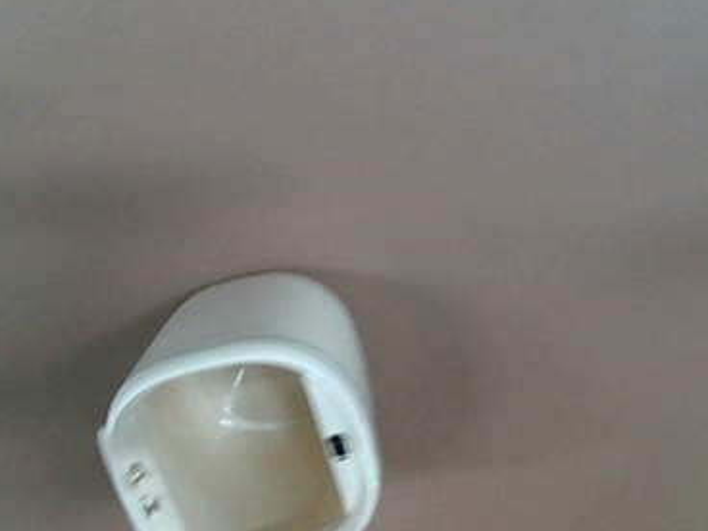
(1) how much deeper in the frame is the spot at (531, 376) than the spot at (595, 37)
Use cm. Return JSON.
Solution: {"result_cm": 6.9}
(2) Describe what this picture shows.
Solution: A white, hollow, rounded object with an open end, small metallic parts and a small black part on its rim is seen against a plain greyish-brown surface.
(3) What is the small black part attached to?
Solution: The inner rim of the white hollow object
(4) Which is nearer to us in this shot, the point at (254, 428) or the spot at (278, 316)? Return JSON.
Solution: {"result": "spot at (278, 316)"}
(5) Estimate the distance that separates the point at (254, 428) and the spot at (632, 353). Use cm. Return JSON.
Solution: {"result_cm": 25.4}
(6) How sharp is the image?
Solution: Slightly blurry and grainy
